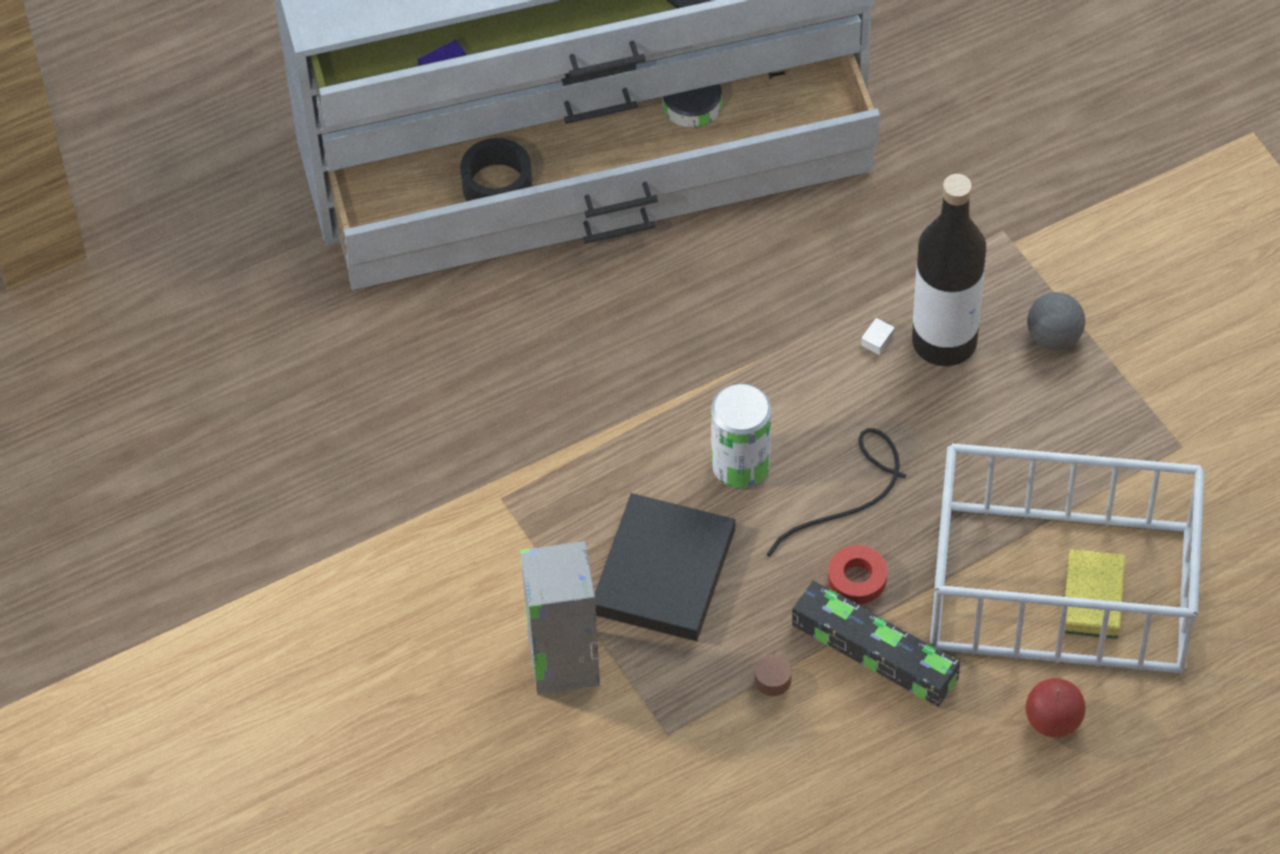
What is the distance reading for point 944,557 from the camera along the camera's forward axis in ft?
13.535

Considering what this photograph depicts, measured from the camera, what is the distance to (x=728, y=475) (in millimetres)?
4311

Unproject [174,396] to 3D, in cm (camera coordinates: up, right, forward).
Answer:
(4.3, -65.0, 536.5)

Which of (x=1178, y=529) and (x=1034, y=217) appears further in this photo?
(x=1034, y=217)

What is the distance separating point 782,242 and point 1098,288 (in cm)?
107.2

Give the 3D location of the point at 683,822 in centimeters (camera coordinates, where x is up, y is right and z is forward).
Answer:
(-42.3, 4.7, 411.0)

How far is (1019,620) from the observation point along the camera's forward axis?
4.137 m

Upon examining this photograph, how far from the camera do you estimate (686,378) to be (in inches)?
211.17

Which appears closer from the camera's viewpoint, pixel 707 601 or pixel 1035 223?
pixel 707 601

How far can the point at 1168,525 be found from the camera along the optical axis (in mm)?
4282

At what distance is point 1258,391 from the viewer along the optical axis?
14.399ft

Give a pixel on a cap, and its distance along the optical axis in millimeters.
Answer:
(773, 675), 4177 millimeters

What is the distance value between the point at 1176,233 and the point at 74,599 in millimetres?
1618

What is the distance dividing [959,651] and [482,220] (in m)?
1.385

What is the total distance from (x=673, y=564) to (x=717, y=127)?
4.430 feet

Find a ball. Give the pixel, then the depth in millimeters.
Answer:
(1056,321), 4372 millimeters

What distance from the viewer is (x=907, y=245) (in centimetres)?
547.7

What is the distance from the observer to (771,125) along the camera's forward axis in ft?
17.944
